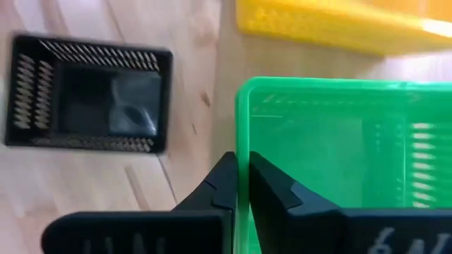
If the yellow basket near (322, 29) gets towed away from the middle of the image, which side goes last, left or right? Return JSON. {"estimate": "left"}
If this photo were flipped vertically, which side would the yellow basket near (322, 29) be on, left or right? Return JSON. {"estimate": "right"}
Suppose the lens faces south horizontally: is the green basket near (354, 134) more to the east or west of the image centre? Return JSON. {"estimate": "west"}
